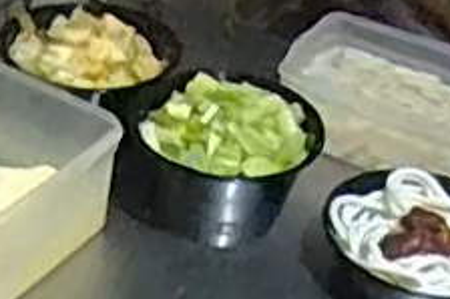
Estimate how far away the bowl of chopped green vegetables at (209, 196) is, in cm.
101.1
